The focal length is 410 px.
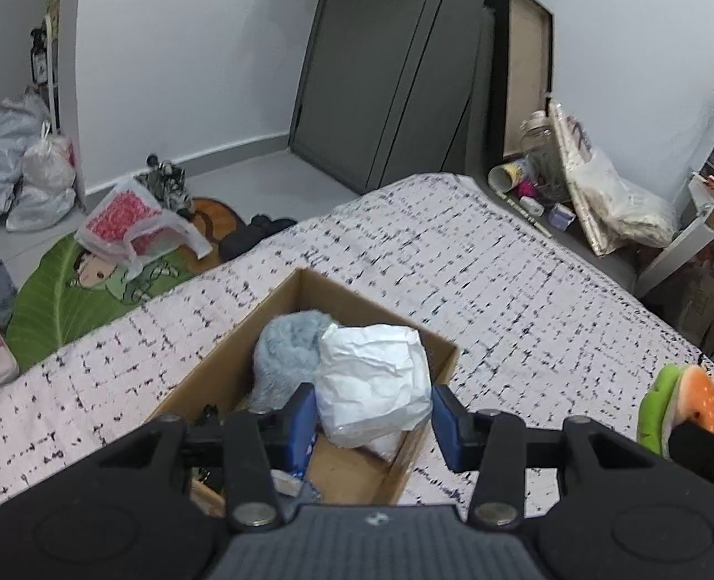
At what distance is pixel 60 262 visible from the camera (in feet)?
3.130

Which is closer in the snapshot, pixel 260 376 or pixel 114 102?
pixel 260 376

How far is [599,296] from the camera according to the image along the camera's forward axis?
1.912ft

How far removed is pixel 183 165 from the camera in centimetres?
133.3

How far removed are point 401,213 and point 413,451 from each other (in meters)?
0.434

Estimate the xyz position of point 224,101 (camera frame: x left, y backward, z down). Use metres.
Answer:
(0.485, -1.323, -0.680)

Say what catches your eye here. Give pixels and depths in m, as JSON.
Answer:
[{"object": "fluffy grey-blue ball", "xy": [282, 349], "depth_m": 0.307}, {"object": "bed", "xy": [519, 302], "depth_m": 0.531}, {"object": "open cardboard box", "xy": [326, 292], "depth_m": 0.352}, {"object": "green leaf-shaped mat", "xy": [83, 285], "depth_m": 0.926}]

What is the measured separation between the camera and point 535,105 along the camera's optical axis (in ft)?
3.017

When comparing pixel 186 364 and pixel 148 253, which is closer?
pixel 186 364

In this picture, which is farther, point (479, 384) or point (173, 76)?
point (173, 76)

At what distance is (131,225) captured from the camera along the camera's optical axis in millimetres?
984

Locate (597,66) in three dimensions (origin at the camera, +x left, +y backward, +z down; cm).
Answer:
(-64.2, -85.1, -61.2)

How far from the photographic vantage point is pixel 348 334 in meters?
0.147

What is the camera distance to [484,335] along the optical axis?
0.463 meters

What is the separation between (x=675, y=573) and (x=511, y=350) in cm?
44.4

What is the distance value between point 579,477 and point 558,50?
1211mm

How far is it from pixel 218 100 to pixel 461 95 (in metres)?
0.836

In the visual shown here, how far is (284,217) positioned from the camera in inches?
54.19
